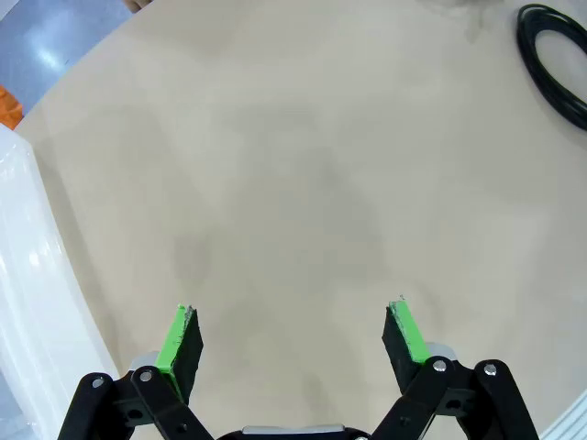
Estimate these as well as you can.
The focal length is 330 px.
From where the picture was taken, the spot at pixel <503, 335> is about 219 millimeters away.
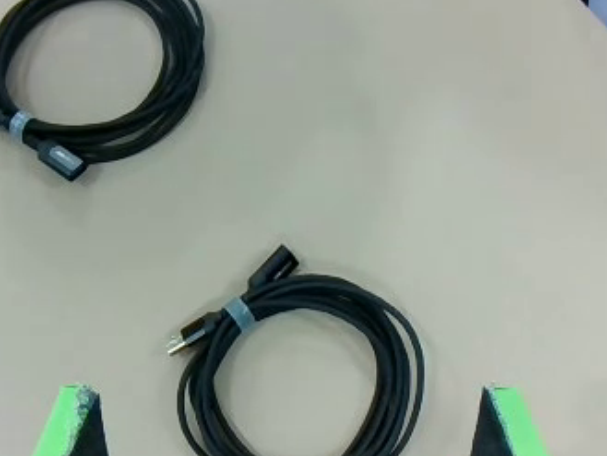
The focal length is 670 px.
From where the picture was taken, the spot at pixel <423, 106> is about 449 millimeters away.
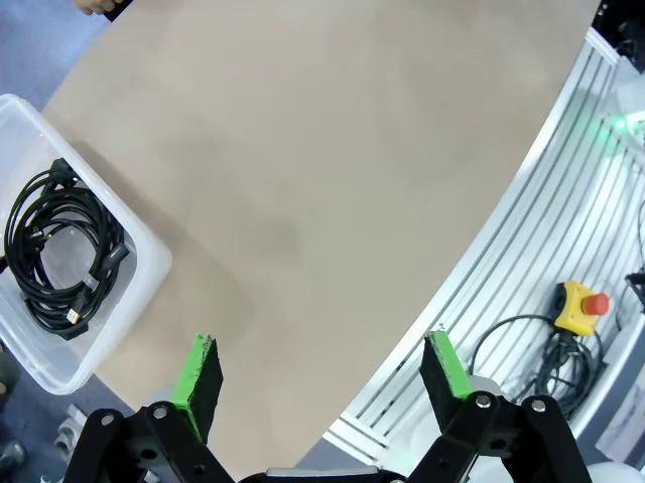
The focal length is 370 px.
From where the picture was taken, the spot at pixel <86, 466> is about 68 millimeters away.
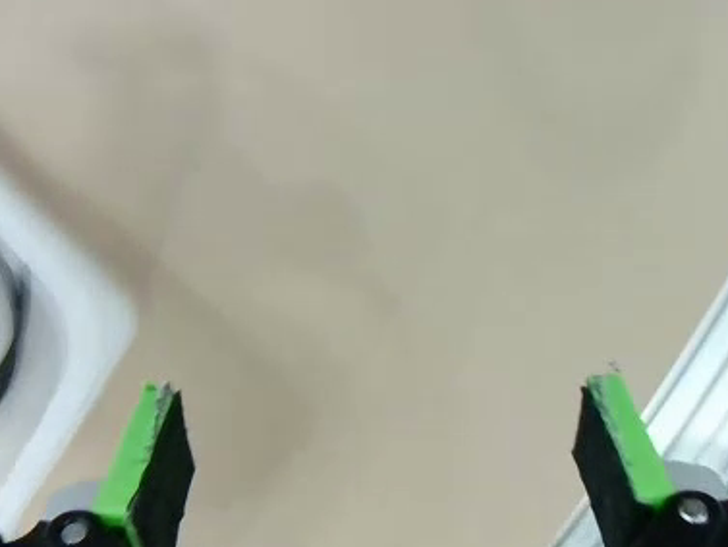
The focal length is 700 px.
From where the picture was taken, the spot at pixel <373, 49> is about 375 millimeters away.
